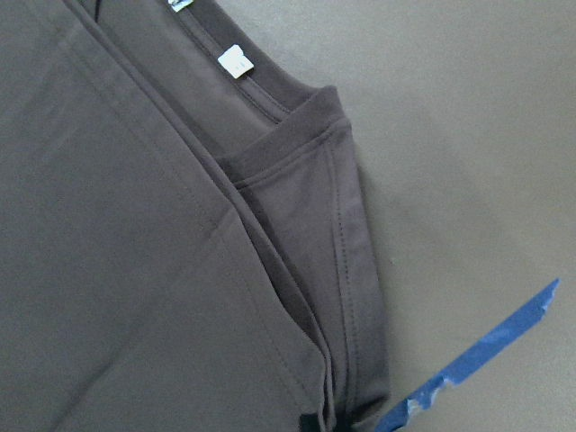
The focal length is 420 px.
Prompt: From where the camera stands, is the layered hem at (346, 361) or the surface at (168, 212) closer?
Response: the layered hem at (346, 361)

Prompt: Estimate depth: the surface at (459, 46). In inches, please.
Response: approx. 8.3 in

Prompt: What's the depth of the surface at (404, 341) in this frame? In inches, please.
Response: approx. 8.1 in

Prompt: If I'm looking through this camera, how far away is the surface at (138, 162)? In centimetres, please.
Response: approx. 24.0 cm

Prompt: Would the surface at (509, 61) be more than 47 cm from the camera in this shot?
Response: no

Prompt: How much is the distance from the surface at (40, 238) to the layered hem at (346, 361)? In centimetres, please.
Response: approx. 19.0 cm

